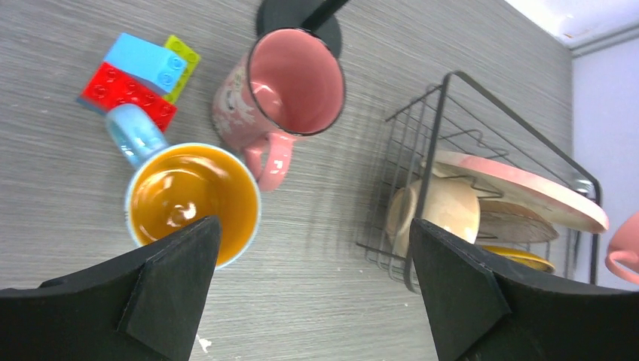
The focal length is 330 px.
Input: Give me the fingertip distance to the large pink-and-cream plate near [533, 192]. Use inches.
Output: About 10 in.
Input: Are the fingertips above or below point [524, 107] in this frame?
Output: Below.
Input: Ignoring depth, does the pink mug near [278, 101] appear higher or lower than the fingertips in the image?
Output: Higher.
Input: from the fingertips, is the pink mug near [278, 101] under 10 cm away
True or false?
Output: false
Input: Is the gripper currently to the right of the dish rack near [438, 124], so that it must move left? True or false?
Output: false
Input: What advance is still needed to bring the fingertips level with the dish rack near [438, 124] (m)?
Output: 0.18 m forward.
